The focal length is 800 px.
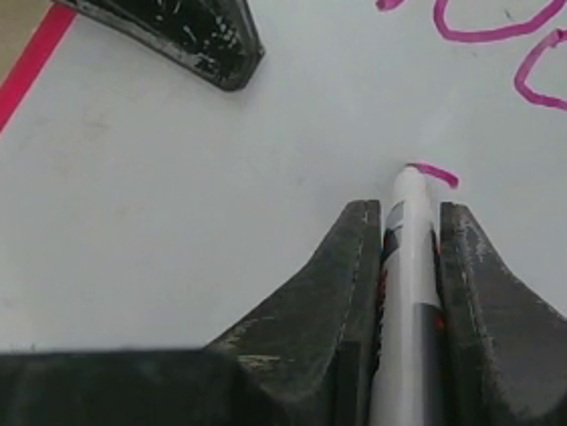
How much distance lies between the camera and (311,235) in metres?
0.20

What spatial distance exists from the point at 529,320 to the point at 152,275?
13.9cm

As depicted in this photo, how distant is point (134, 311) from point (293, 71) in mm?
80

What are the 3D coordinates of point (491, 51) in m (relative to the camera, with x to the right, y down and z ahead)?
(0.045, -0.035, 0.167)

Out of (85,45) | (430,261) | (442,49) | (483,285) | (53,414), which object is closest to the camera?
(53,414)

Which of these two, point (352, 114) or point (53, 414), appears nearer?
point (53, 414)

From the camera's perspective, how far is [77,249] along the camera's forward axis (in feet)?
0.72

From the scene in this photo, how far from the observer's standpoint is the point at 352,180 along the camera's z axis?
18.8cm

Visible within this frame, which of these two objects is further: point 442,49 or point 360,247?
point 442,49

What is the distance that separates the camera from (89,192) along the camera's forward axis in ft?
0.69

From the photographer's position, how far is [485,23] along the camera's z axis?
0.542 ft

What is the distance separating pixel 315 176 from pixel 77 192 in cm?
6.3

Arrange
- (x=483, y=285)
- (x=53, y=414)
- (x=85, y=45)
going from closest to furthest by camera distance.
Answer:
(x=53, y=414), (x=483, y=285), (x=85, y=45)

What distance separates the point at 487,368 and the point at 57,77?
154 millimetres

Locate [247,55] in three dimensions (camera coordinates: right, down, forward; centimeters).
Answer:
(-0.8, -3.5, 17.9)

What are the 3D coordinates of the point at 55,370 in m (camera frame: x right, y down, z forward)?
(-0.010, 0.007, 0.037)

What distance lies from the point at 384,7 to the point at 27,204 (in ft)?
0.35

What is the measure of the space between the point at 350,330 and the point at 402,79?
0.326 feet

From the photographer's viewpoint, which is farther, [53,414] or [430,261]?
[430,261]

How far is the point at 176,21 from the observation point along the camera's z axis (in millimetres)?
179

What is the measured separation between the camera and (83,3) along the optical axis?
0.18 metres

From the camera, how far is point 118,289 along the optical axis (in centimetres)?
22.0

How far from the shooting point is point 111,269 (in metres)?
0.22
